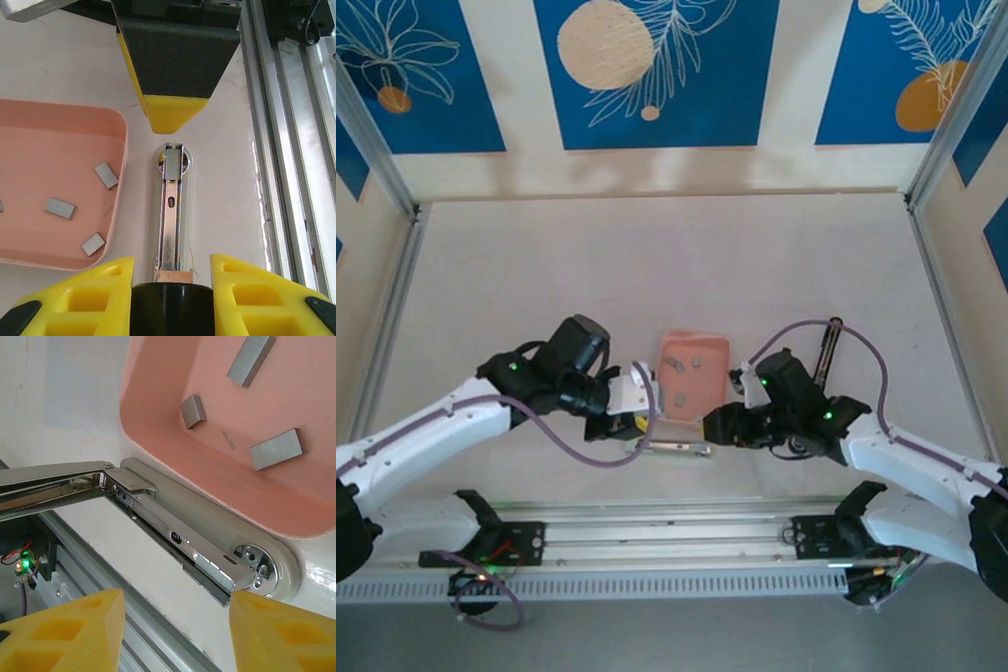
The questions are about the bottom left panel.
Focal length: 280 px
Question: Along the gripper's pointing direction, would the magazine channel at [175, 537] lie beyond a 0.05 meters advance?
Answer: yes

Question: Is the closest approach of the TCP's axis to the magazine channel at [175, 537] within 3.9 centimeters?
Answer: yes

